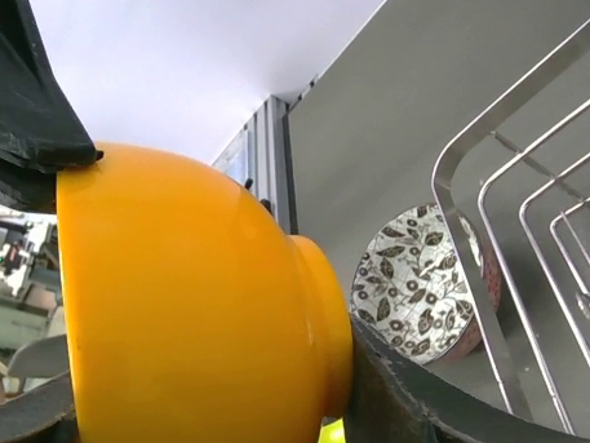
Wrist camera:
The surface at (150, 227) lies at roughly 0.086 m from the camera.
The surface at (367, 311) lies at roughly 0.387 m from the camera.
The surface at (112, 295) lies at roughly 0.076 m from the camera.
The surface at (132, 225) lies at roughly 0.085 m from the camera.
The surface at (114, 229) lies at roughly 0.083 m from the camera.
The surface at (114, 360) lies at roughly 0.072 m from the camera.
